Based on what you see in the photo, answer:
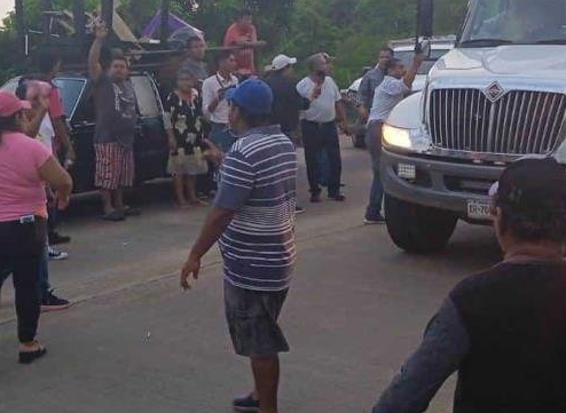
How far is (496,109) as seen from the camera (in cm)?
864

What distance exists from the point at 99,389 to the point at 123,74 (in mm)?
6233

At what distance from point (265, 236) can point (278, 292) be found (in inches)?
11.5

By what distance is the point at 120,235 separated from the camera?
11358 millimetres

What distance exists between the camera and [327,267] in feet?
31.3

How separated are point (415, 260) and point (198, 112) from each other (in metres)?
4.21

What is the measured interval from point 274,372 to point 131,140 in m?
7.19

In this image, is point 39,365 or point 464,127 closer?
point 39,365

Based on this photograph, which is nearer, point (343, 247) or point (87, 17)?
point (343, 247)

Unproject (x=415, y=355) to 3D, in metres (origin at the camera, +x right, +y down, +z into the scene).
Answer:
(0.34, 0.39, 2.87)

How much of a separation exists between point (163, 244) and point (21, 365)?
394 centimetres

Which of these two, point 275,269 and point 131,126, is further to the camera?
point 131,126

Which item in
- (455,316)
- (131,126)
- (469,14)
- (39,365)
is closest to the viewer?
(455,316)

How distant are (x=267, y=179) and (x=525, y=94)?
3.75 metres

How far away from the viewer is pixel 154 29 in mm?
17652

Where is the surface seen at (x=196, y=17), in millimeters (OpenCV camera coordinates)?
(-2494, -5463, 31908)

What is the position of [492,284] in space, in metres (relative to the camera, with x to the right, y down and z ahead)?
(0.53, 0.20, 2.76)

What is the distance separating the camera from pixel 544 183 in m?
2.91

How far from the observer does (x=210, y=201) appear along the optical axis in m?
13.5

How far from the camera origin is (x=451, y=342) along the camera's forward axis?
9.05ft

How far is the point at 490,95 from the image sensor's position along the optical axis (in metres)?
8.66

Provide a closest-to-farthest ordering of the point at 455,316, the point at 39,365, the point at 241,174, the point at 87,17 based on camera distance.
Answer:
the point at 455,316
the point at 241,174
the point at 39,365
the point at 87,17

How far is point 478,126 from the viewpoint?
8757 millimetres
